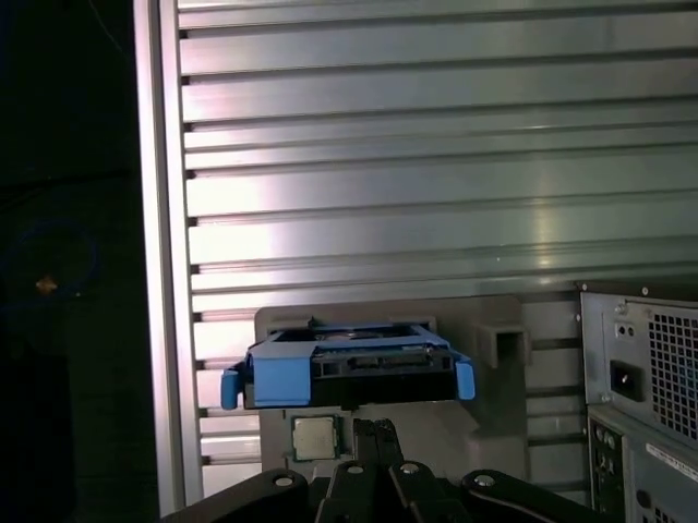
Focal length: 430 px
What depth would a depth sensor at the camera report for the spot at pixel 2,210, in centimeters? -> Close to 115.2 centimetres.
Camera distance of the spot at pixel 509,448, in centimeters? -> Around 35.0 centimetres.
what depth is the spot at pixel 596,20 at
In centimeters, please. -> I'd estimate 35.8 centimetres.
What depth would a depth sensor at the camera report for the spot at pixel 394,43, in centimeters? -> It's 35.8 centimetres away.
Estimate how far from the lens the spot at pixel 381,450 is. In centimeters, please. -> I'd say 13.6 centimetres.
please estimate depth for the spot at pixel 224,376
In centimeters, please. -> The camera is 19.2 centimetres from the spot at pixel 224,376.
